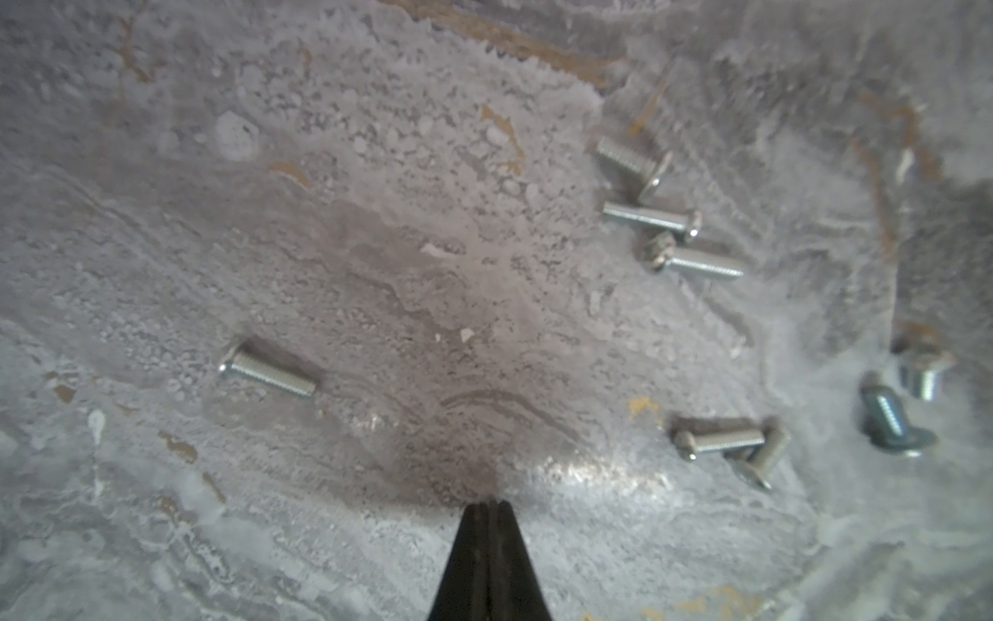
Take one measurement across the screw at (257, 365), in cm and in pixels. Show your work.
Physical size: about 2.5 cm
Endpoints: (224, 356), (315, 382)
Apparent size = sqrt((315 - 224)^2 + (382 - 356)^2) = 95 px
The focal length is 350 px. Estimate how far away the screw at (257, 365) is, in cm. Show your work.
Depth = focal length * physical size / apparent size = 350 * 2.5 / 95 = 9.2 cm
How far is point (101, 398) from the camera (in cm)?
9.6
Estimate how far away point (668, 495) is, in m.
0.10
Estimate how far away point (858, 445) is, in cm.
9.7
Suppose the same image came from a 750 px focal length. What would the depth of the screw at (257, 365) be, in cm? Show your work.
Depth = focal length * physical size / apparent size = 750 * 2.5 / 95 = 19.7 cm
